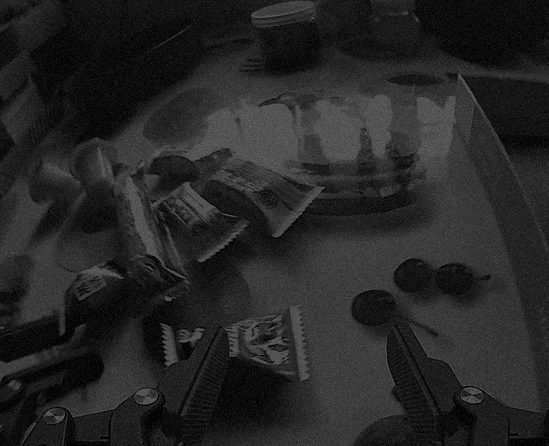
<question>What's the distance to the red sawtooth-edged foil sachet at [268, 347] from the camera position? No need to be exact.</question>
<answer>13 cm.</answer>
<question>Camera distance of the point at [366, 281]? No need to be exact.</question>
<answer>15 cm.</answer>
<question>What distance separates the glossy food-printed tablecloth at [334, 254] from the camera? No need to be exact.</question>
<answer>17 cm.</answer>
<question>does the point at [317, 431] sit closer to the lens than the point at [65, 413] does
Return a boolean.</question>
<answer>False</answer>
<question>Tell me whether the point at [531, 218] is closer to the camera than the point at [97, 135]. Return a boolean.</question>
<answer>True</answer>
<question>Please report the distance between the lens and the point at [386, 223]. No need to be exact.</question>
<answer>17 cm.</answer>
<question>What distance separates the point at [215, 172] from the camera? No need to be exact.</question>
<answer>21 cm.</answer>
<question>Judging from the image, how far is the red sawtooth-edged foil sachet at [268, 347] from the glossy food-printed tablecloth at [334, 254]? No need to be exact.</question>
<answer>6 cm.</answer>
